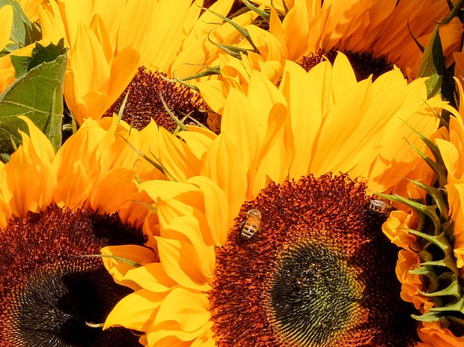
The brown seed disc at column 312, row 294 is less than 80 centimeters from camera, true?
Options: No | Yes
Yes
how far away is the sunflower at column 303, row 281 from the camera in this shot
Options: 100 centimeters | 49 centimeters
49 centimeters
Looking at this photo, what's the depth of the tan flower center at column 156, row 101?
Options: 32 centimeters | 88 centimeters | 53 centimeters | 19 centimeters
53 centimeters
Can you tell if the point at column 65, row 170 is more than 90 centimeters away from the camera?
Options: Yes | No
No
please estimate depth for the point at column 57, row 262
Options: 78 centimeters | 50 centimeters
50 centimeters
